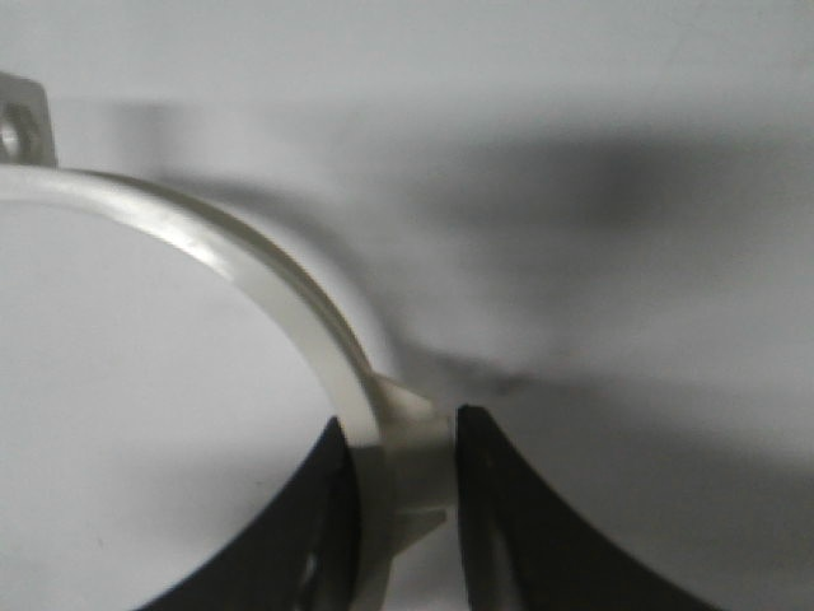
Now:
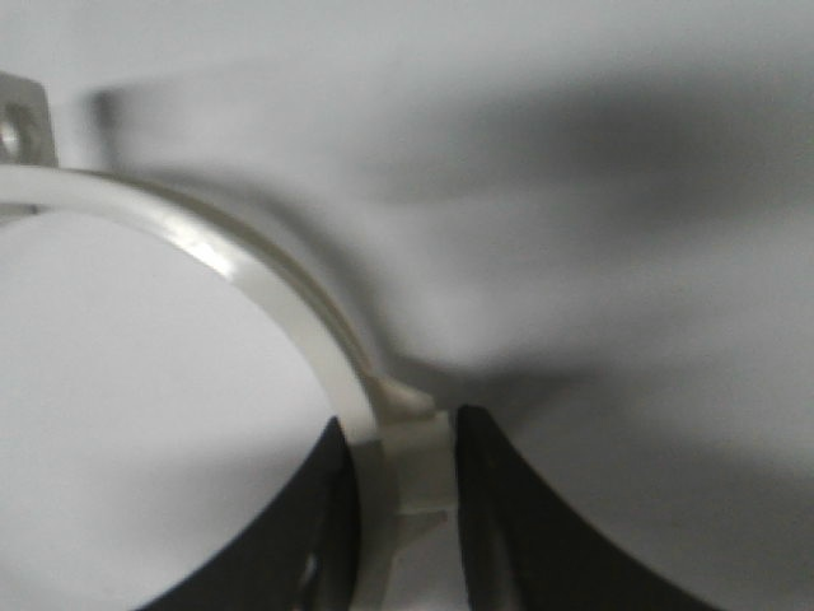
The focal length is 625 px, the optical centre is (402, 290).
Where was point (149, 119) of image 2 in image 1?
[116, 134]
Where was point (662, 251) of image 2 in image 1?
[550, 325]
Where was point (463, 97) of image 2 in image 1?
[400, 164]
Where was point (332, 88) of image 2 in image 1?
[287, 136]
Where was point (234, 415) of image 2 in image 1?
[154, 412]
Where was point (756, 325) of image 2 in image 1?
[619, 400]
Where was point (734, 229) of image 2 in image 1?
[612, 317]
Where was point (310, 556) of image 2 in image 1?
on the gripper
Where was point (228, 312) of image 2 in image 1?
[162, 318]
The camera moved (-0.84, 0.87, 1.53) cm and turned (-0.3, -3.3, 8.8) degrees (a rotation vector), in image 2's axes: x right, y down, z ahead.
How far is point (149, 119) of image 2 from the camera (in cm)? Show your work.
Same point in image 1: (116, 134)
Lens distortion: small
Without the rotation = (116, 134) rotated by (0.3, 3.3, -8.8) degrees = (138, 176)
Disparity in y = 176 - 119 = 57 px
Pixels from centre = 176 - 290 = -114 px
Depth = (focal length × move down - pixels from centre × move ahead) / disparity = (625 × 0.87 - (-114) × 1.53) / 57 = (543.75 - (-174.42)) / 57 = 718.17 / 57 = 12.6 cm
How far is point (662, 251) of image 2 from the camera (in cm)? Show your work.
Same point in image 1: (550, 325)
Lens distortion: small
Without the rotation = (550, 325) rotated by (0.3, 3.3, -8.8) degrees = (592, 296)
Disparity in x = 592 - 662 = -70 px
Pixels from centre = 592 - 402 = 190 px
Depth = (focal length × move right - pixels from centre × move ahead) / disparity = (625 × (-0.84) - 190 × 1.53) / (-70) = (-525 - 290.7) / (-70) = -815.7 / (-70) = 11.7 cm
